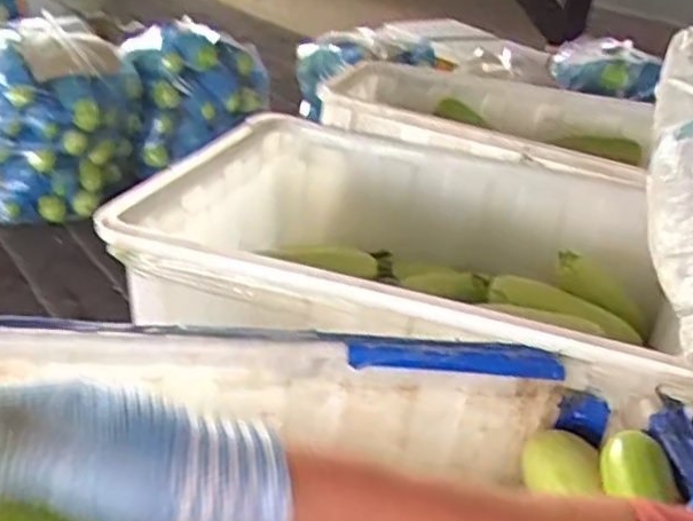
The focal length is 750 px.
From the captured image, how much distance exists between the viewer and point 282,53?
2643mm

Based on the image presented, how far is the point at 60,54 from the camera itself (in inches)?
56.58

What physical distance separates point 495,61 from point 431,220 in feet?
1.898

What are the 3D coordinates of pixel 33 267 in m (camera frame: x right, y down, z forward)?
(-0.558, 0.012, 1.346)

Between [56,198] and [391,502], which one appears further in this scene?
[56,198]

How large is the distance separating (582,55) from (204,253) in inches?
51.52

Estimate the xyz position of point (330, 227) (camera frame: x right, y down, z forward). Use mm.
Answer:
(-26, -54, 1219)

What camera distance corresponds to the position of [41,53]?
143.5 cm

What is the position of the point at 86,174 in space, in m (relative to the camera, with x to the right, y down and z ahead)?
(-0.518, -0.171, 1.499)

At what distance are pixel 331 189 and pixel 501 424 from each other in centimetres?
57.5

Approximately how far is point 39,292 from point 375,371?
82.8cm

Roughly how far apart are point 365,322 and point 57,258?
0.824m

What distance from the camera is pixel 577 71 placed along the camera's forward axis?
1781 millimetres

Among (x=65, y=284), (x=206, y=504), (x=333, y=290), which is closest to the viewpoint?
(x=206, y=504)

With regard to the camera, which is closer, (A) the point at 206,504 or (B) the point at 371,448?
(A) the point at 206,504

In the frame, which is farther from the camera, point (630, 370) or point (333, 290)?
point (333, 290)

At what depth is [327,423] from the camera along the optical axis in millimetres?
694

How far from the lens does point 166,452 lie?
9.06 inches

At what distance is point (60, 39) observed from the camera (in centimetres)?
144.3

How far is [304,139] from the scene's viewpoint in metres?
1.145

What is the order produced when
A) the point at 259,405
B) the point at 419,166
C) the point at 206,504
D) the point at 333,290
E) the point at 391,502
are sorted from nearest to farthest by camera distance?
the point at 206,504, the point at 391,502, the point at 259,405, the point at 333,290, the point at 419,166

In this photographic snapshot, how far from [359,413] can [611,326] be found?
0.461 meters

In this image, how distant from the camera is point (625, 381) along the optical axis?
0.687 meters
